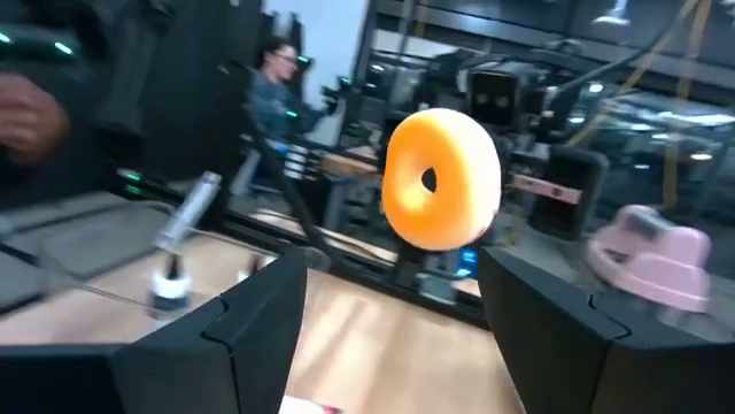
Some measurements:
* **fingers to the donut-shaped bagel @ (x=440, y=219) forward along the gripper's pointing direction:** 9.1 centimeters
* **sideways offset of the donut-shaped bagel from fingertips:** 3.0 centimeters right
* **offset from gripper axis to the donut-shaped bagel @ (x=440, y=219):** 3.0 centimeters right, 2.3 centimeters down
